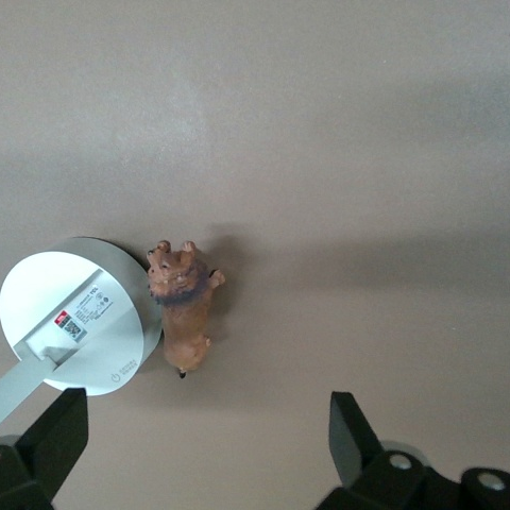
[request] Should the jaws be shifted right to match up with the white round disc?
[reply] no
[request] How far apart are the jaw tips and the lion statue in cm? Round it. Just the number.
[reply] 9
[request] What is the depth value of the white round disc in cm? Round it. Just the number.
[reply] 31
